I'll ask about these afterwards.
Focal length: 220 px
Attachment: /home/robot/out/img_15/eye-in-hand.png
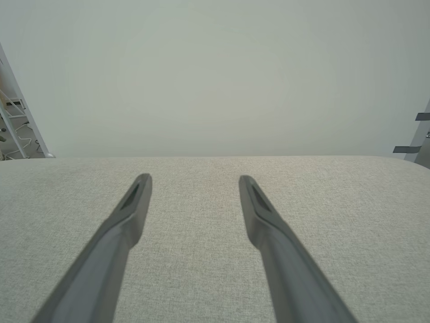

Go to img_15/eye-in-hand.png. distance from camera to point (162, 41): 54.1 centimeters
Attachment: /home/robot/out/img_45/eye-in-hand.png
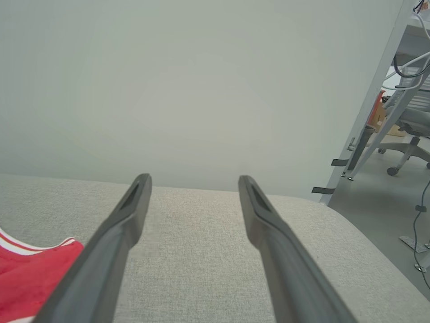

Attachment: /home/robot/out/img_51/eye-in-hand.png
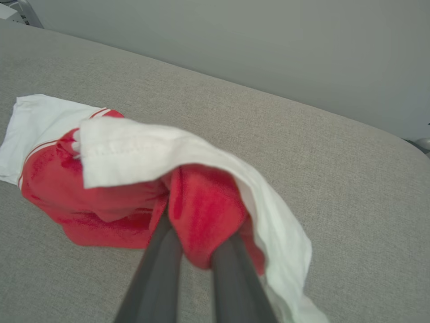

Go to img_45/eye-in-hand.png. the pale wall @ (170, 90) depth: 51.7 centimeters
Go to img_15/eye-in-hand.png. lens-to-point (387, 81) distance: 55.0 centimeters
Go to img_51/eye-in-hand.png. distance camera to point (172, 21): 49.5 centimeters
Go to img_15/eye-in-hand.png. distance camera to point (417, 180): 39.4 centimeters
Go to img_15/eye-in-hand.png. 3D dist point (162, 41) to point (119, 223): 57.6 centimeters
